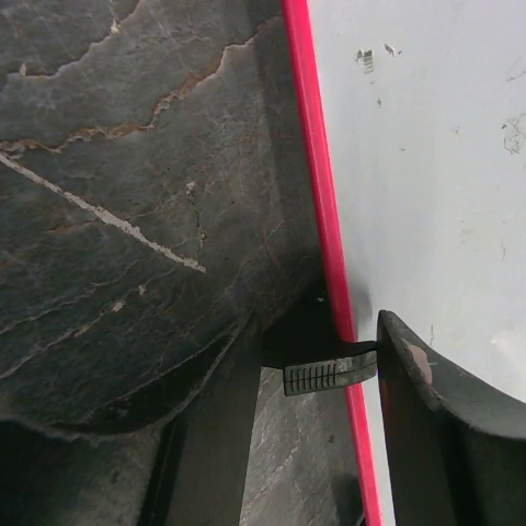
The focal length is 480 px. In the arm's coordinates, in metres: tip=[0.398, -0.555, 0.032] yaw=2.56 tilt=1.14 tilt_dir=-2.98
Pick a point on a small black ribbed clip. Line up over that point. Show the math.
Small black ribbed clip: at (329, 373)
Going straight down, the gripper lands at: (314, 323)
Offset right in the image ≈ -0.007 m (as if seen from straight overhead; perspective puts the point's pixel right of the landing spot)
Offset up in the image ≈ -0.012 m
Image right, in the arm's axes = (cos(yaw), sin(yaw)) = (cos(2.56), sin(2.56)) = (-0.836, 0.549)
Image up, in the arm's axes = (-sin(yaw), cos(yaw)) = (-0.549, -0.836)
Move = offset right · image right + offset up · image up = -0.007 · (-0.836, 0.549) + (-0.012) · (-0.549, -0.836) = (0.012, 0.006) m
Goal = tip + move = (0.398, -0.555) + (0.012, 0.006) = (0.410, -0.549) m
Length of the move = √(0.012² + 0.006²) = 0.013 m
Lined up already (within 0.02 m)? 0.013 < 0.02, so yes
